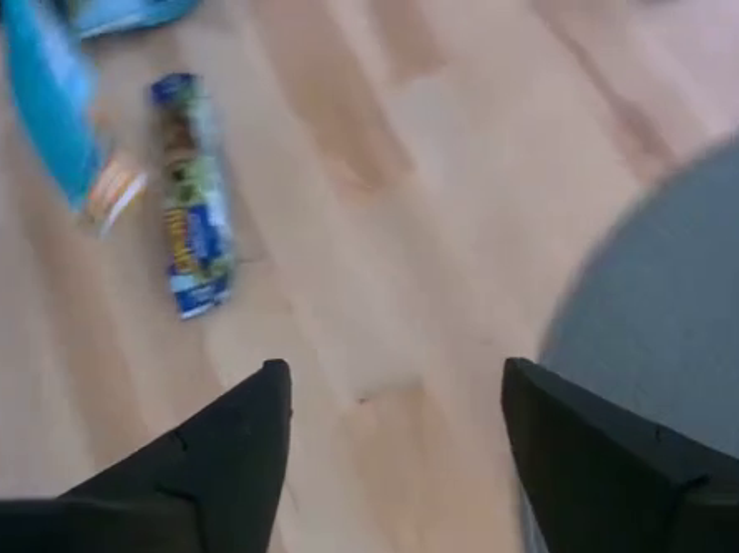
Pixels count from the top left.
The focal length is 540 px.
How do I get my jaws over to the multicoloured bar at (191, 191)? Need all three directions.
A. right 9.5 cm, up 1.0 cm, forward 17.6 cm B. left 9.5 cm, up 1.0 cm, forward 17.6 cm
B
